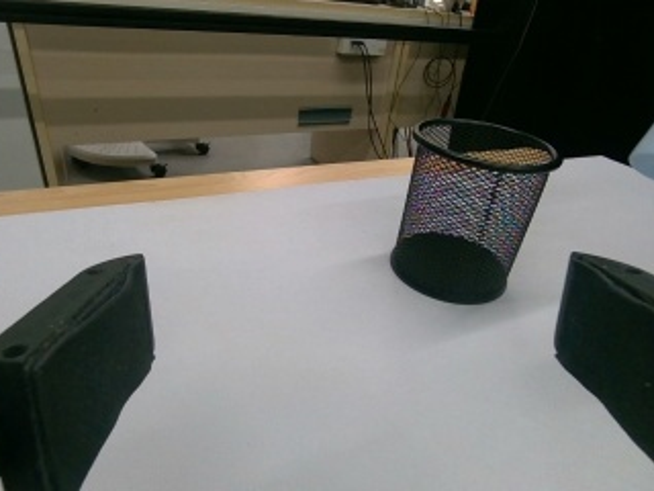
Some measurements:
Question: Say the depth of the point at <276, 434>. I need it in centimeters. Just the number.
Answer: 19.4

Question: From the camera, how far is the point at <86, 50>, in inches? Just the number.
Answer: 45.0

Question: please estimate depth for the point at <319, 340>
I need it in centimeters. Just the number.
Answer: 24.9

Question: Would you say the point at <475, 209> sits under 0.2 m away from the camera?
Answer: no

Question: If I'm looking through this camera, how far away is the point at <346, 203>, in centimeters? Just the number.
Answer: 40.7

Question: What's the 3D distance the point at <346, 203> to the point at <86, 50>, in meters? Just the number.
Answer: 1.097

